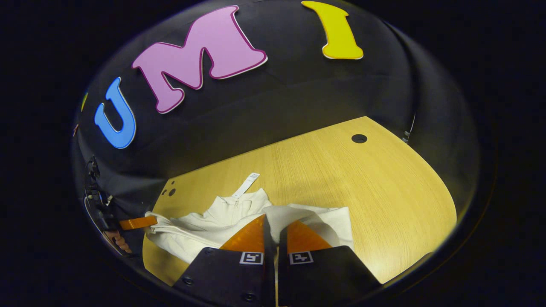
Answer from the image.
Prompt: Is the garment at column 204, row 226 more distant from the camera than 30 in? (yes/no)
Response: No.

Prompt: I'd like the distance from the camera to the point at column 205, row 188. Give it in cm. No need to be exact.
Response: 47 cm.

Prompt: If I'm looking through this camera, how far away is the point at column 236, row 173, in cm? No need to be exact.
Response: 48 cm.

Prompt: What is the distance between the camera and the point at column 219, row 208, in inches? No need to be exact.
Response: 14 in.

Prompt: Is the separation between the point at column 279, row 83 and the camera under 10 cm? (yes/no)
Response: No.

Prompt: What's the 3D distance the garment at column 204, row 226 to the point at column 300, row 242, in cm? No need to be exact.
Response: 35 cm.

